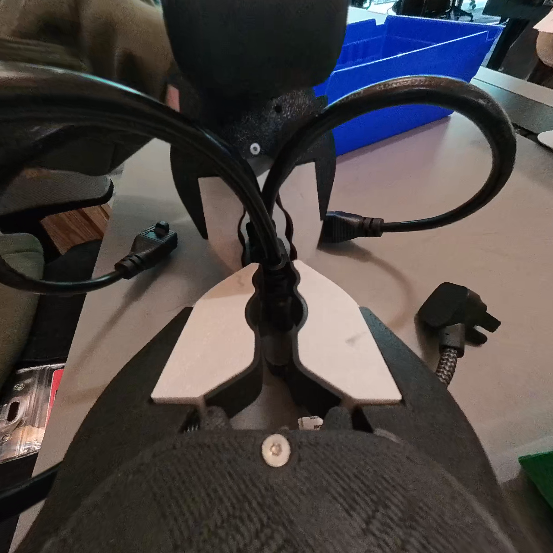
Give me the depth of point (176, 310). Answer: 0.215 m
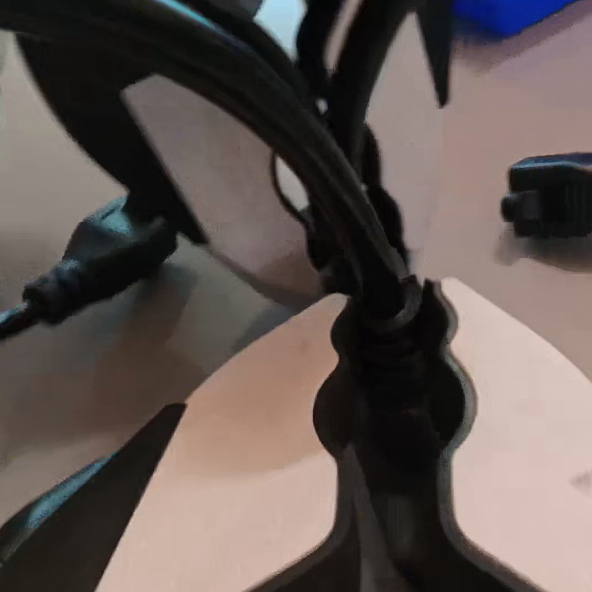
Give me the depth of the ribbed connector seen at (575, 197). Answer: 0.201 m
